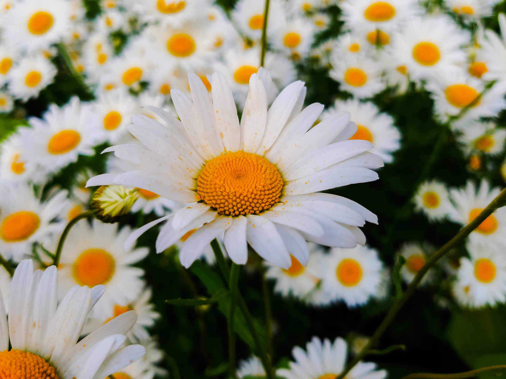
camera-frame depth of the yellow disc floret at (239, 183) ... 102 mm
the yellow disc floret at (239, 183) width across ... 20 mm
